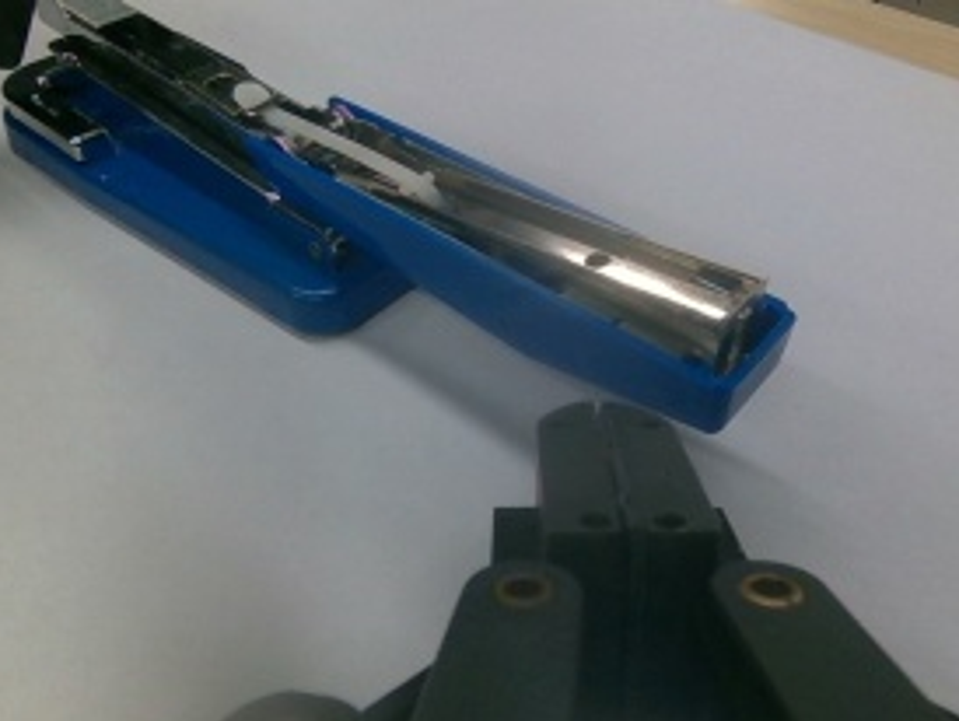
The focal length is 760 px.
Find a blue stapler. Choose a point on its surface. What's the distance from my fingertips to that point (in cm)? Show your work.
Where the fingertips would meet: pixel (591, 463), depth: about 11.2 cm
Blue stapler: pixel (327, 211), depth: about 15.6 cm
Ahead = object depth - fingertip depth = 15.6 - 11.2 = 4.4 cm
Right of the fingertips: about -5.1 cm
Down from the fingertips: about -4.9 cm
Straight-line distance = sqrt(ahead^2 + right^2 + down^2) = sqrt(4.4^2 + (-5.1)^2 + (-4.9)^2) = 8.3 cm
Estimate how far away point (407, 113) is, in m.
0.23
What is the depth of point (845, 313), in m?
0.17
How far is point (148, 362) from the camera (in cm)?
15.9
